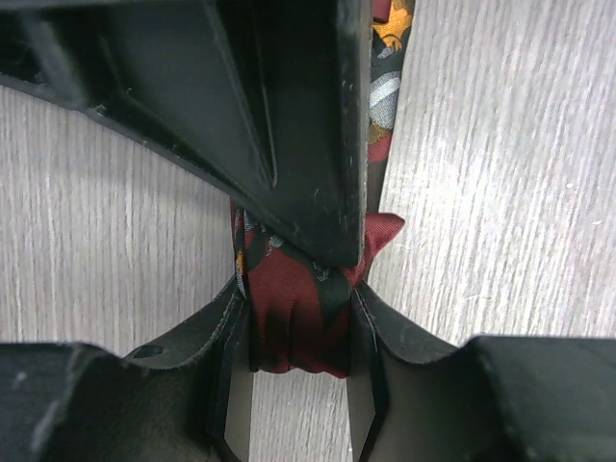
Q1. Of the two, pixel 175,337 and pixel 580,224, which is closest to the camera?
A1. pixel 175,337

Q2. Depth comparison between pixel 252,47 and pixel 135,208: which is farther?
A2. pixel 135,208

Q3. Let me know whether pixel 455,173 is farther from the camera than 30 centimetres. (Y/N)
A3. N

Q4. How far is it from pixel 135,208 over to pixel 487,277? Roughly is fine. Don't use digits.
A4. fifteen centimetres

